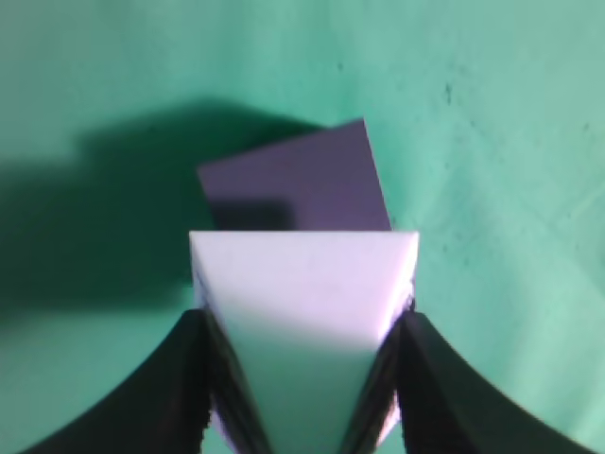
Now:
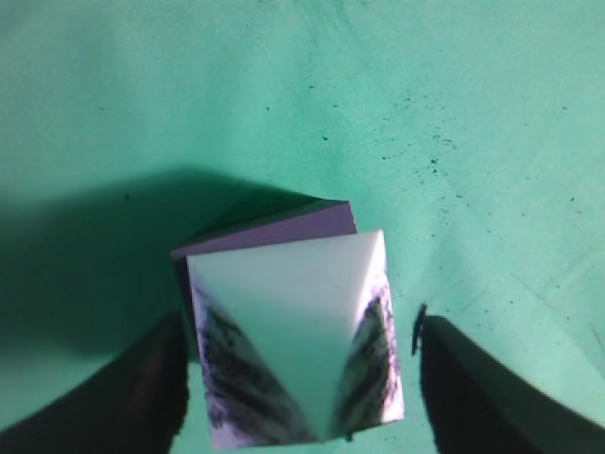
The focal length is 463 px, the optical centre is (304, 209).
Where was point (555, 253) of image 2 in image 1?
[568, 183]
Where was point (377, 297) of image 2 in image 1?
moved
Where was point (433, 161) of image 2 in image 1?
[448, 89]
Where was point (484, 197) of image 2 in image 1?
[499, 127]
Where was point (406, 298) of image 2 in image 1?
[418, 226]
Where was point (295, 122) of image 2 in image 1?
[312, 51]
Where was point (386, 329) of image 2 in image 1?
moved
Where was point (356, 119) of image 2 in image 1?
[373, 48]
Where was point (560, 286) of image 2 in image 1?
[571, 215]
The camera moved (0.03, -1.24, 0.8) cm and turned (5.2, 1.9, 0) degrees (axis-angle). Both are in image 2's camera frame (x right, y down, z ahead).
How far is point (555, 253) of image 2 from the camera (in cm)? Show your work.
Match in image 1: (568, 183)
Lens distortion: small
Corrected for the turn = (568, 183) rotated by (-5.2, -1.9, 0) degrees = (548, 225)
Shift in y = 225 - 253 = -28 px
Pixels from centre = 225 - 209 = 16 px
Depth = (focal length * move down - pixels from centre * move ahead) / shift = (463 * (-1.24) - 16 * 0.8) / (-28) = (-574.12 - 12.8) / (-28) = -586.92 / (-28) = 21.0 cm
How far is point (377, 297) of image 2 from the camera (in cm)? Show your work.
Match in image 1: it moved, so can't triangulate
Depth by eye: about 12.6 cm
